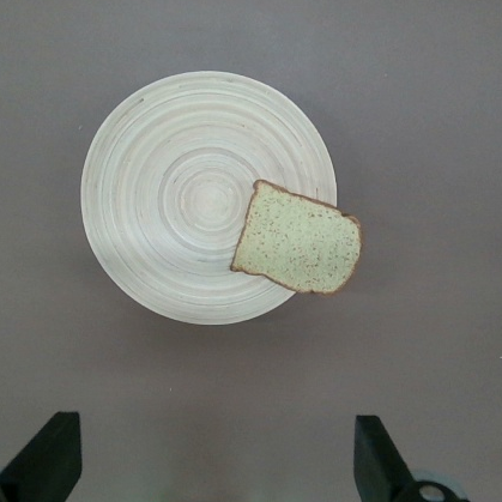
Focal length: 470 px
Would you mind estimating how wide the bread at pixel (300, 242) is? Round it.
That'd be about 14 centimetres.
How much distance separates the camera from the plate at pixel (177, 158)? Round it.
56 centimetres, roughly.
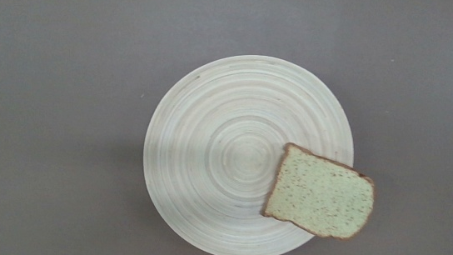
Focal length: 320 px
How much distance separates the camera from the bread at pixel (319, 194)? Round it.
47 centimetres, roughly.
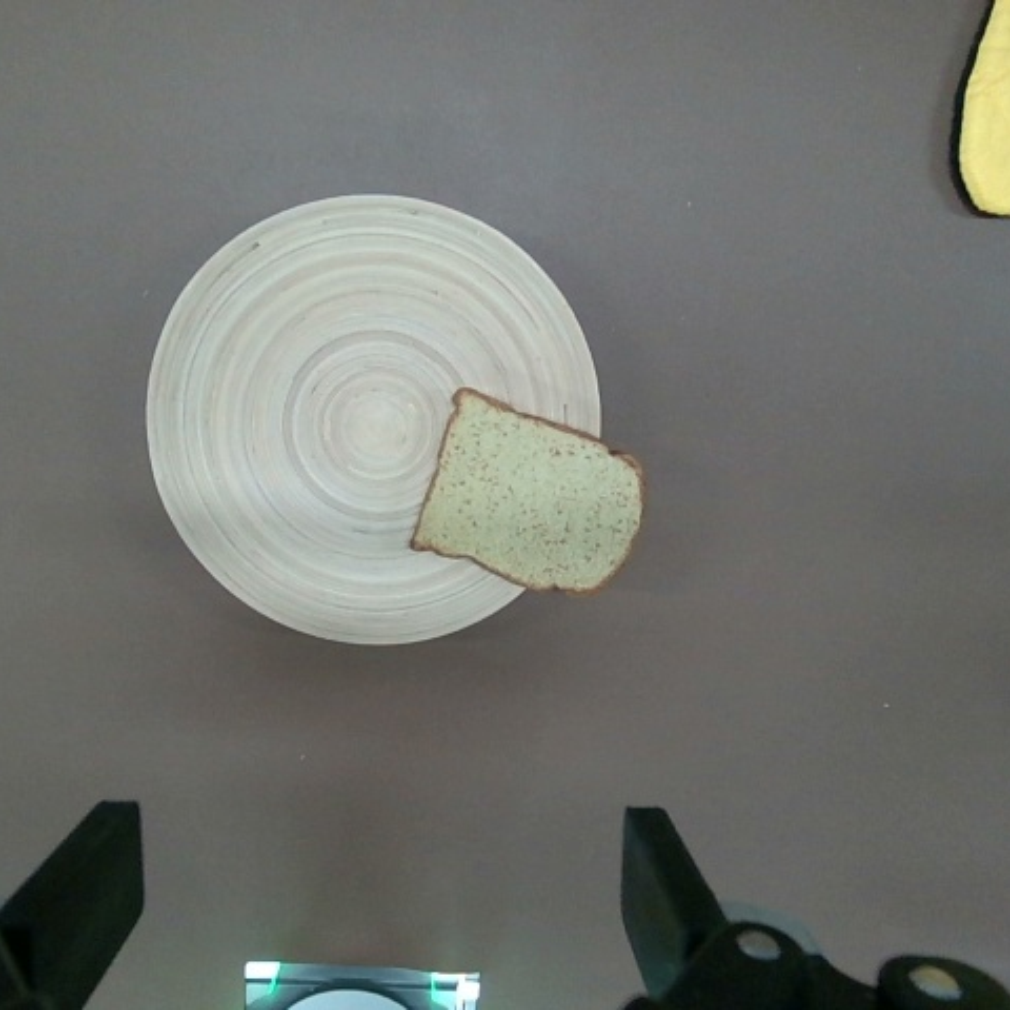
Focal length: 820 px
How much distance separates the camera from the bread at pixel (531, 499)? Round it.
55 centimetres, roughly.
